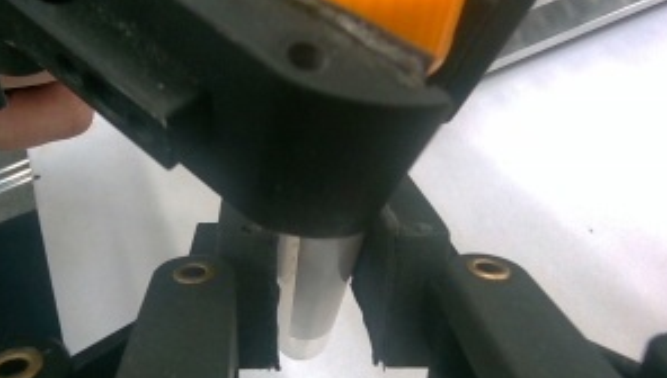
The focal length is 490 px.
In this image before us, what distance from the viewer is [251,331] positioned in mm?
79

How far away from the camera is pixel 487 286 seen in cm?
7.3

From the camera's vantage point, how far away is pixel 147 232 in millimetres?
219

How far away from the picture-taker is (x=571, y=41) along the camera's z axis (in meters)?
0.290

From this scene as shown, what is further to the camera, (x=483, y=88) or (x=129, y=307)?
(x=483, y=88)

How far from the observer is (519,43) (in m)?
0.266

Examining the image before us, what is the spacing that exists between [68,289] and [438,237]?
0.605 ft

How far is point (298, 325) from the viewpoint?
0.108 m

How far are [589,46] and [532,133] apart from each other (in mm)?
79

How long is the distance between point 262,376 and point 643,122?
0.692ft

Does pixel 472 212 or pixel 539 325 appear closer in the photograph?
pixel 539 325

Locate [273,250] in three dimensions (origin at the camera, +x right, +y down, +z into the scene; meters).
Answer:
(-0.010, 0.010, 0.077)

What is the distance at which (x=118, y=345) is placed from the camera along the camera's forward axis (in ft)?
0.220

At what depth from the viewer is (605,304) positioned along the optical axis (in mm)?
191

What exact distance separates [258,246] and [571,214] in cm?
17.9

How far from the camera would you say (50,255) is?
213mm

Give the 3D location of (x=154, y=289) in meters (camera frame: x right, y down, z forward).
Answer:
(-0.026, 0.014, 0.067)

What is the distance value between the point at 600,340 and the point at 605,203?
0.210 ft

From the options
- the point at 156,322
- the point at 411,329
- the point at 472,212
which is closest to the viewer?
the point at 156,322

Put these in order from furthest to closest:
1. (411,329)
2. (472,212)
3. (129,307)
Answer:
1. (472,212)
2. (129,307)
3. (411,329)

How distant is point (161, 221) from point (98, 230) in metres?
0.031

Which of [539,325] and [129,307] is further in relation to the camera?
[129,307]

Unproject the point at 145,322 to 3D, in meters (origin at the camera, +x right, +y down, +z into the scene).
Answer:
(-0.024, 0.017, 0.060)
